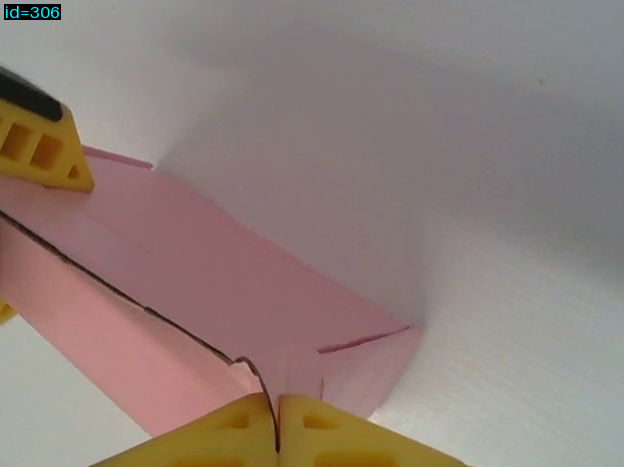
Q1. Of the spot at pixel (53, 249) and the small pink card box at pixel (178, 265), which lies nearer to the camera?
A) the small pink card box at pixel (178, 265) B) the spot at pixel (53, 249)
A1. B)

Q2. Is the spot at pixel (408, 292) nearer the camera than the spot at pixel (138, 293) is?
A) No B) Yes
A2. A)

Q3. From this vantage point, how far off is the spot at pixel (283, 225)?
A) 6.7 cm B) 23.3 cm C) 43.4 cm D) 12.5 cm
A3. B)

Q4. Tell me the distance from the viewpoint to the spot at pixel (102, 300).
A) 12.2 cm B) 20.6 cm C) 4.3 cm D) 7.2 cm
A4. A)

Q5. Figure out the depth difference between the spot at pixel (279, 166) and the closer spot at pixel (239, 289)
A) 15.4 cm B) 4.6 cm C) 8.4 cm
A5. C)

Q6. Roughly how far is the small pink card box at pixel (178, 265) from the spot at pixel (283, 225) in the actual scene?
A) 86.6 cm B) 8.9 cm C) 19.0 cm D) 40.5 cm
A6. B)

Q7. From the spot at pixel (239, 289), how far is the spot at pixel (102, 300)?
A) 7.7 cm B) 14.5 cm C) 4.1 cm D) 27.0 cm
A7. C)

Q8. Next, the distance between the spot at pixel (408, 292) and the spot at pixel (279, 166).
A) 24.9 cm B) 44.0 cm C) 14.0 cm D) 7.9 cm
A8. D)

